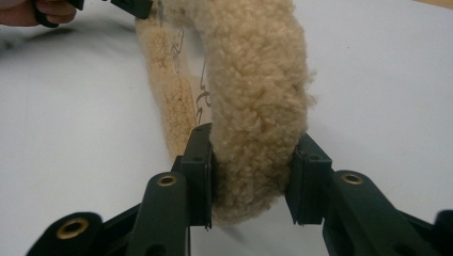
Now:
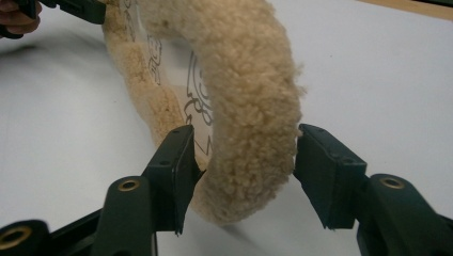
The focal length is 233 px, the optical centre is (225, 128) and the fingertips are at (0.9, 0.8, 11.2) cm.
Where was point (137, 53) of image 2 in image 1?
[161, 39]
